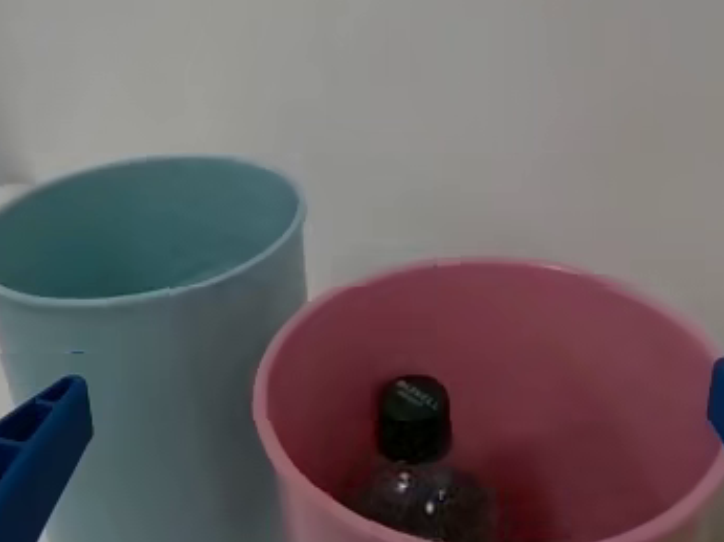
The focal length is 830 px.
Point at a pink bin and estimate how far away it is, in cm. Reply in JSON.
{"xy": [593, 419], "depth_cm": 35.2}
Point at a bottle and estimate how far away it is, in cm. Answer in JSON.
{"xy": [413, 480], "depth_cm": 31.2}
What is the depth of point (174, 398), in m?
0.365
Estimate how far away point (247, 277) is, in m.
0.366
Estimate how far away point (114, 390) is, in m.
0.357
